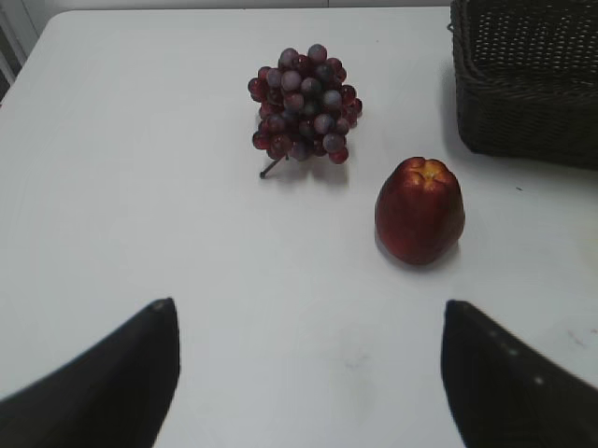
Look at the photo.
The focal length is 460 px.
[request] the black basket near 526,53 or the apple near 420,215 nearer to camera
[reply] apple
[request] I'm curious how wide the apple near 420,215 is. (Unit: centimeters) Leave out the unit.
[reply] 7.7
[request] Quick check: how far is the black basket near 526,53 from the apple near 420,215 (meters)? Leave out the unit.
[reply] 0.319
